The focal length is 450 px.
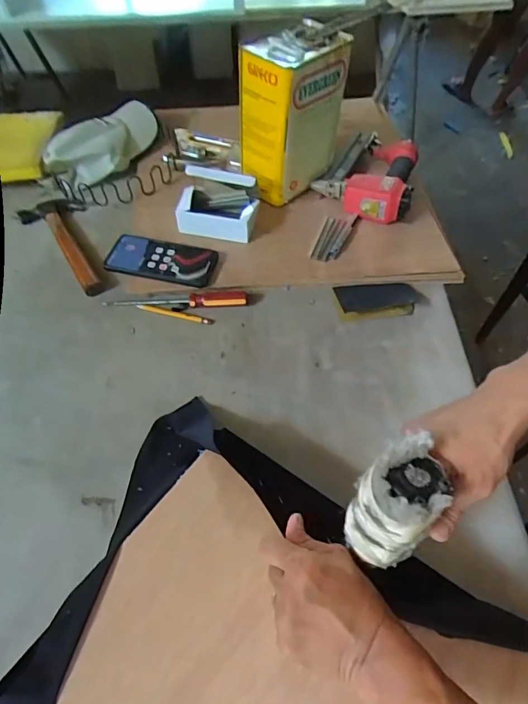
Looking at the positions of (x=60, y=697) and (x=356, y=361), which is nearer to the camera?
(x=60, y=697)

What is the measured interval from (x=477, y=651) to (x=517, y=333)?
60.73 inches

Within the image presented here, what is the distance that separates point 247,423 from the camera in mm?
573

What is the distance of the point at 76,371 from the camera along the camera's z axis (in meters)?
0.621

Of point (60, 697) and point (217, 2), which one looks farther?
point (217, 2)

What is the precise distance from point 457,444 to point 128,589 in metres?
0.320

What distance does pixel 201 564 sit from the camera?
0.427m

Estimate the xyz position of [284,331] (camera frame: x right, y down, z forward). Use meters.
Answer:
(0.031, -0.030, 0.662)

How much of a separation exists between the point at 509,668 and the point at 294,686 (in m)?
0.183

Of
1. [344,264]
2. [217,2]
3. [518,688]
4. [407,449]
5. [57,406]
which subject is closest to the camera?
[407,449]

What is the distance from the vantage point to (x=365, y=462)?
20.83 inches

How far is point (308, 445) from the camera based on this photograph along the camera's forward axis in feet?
1.811

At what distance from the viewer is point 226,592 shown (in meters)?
0.411

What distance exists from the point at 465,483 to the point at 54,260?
0.684m

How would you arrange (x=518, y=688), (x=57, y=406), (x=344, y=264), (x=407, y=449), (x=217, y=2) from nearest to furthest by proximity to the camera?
(x=407, y=449), (x=518, y=688), (x=57, y=406), (x=344, y=264), (x=217, y=2)

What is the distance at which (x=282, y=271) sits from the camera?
2.303ft

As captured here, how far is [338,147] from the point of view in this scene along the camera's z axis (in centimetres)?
96.0

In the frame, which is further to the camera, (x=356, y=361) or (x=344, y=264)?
(x=344, y=264)

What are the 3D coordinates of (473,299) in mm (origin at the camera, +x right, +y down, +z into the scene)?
(811, -202, 1728)

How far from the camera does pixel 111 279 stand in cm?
71.1

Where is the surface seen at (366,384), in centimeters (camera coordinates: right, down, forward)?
(14.0, 4.5, 60.9)

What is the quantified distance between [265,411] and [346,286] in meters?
0.254

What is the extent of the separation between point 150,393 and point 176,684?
0.325 meters
